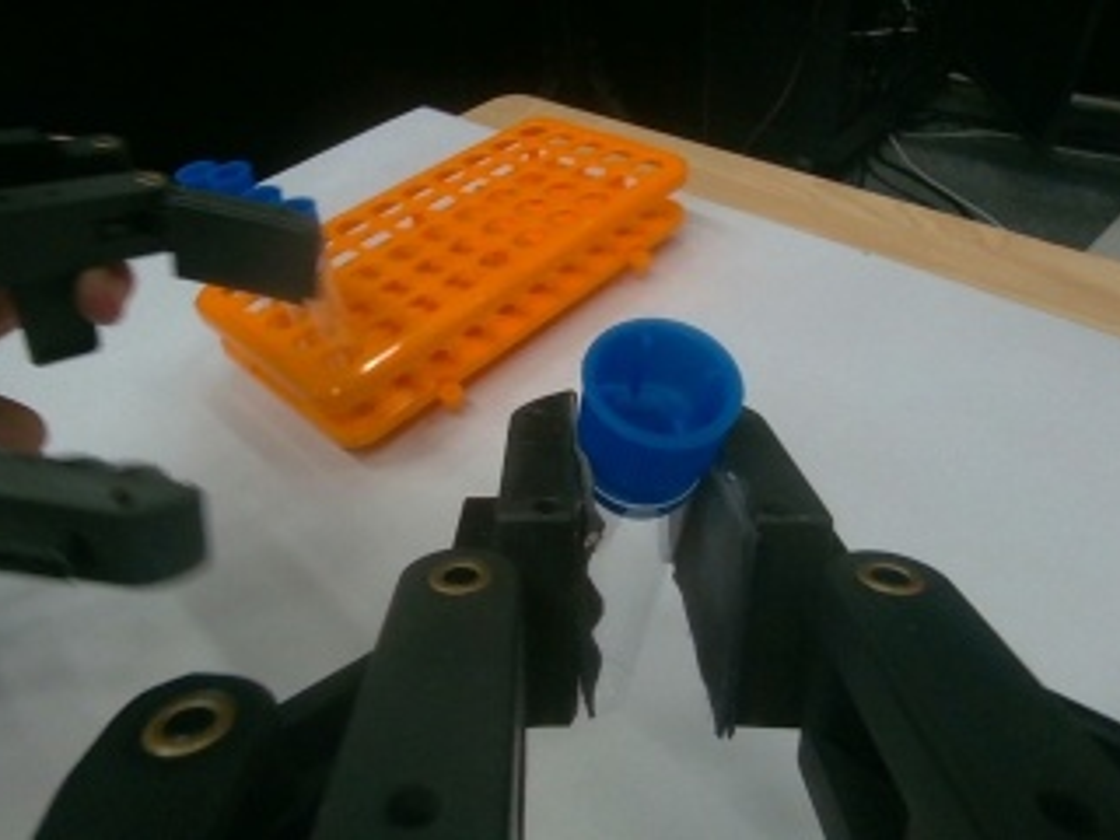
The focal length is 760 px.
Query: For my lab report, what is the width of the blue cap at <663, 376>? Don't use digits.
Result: seventeen millimetres
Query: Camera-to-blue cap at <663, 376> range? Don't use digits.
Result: eighty-seven millimetres
